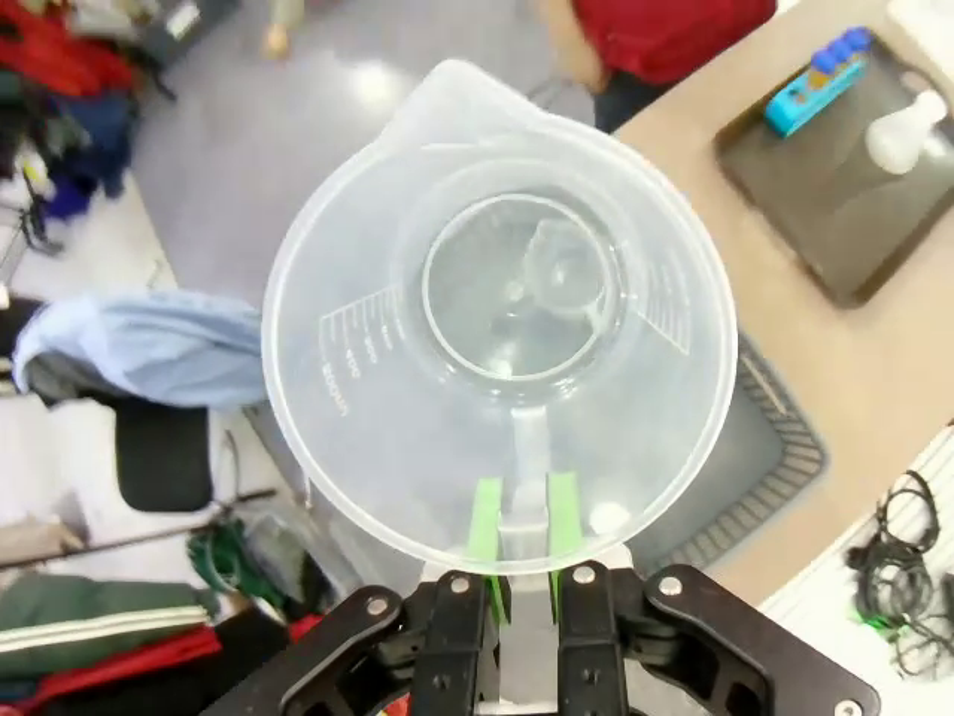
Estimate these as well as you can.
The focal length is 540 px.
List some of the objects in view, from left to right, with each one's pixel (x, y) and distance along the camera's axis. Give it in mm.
1. green jacket: [48, 622], 686 mm
2. light blue shirt: [170, 348], 1217 mm
3. grey plastic basket: [766, 452], 593 mm
4. dark grey tray: [850, 223], 578 mm
5. black cable: [895, 592], 626 mm

